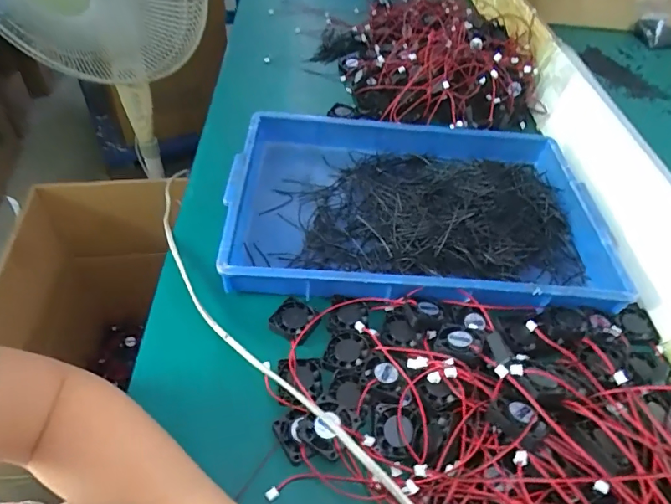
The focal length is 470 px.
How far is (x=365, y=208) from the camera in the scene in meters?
0.580

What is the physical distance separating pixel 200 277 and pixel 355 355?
207 mm

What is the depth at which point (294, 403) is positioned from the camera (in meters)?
0.401

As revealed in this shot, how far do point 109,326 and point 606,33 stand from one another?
1353mm

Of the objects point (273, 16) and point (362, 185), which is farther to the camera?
point (273, 16)

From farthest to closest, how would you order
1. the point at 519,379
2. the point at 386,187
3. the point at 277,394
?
the point at 386,187 → the point at 277,394 → the point at 519,379

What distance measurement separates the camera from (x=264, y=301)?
19.10 inches

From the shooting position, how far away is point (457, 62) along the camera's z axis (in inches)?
28.67

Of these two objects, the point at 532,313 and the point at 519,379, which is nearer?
the point at 519,379

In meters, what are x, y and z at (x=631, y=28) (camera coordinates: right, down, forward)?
(0.703, -0.530, 1.112)

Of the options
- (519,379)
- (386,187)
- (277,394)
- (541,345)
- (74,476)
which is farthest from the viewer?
(386,187)

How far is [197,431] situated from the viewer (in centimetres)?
41.2

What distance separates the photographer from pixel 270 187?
0.600 metres

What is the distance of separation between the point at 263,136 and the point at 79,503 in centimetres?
47.4

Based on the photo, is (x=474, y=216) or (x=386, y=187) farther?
(x=386, y=187)

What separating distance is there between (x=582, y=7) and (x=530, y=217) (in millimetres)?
829

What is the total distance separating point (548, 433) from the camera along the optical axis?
0.343 m

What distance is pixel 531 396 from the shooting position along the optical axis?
1.147 ft

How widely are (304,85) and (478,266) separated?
0.557m

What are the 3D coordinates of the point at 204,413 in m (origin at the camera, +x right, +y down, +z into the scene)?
(-0.118, 0.145, 0.421)

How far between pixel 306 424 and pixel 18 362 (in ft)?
0.703

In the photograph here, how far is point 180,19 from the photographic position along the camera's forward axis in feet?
2.814

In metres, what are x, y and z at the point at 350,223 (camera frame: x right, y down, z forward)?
(0.018, -0.034, 0.559)
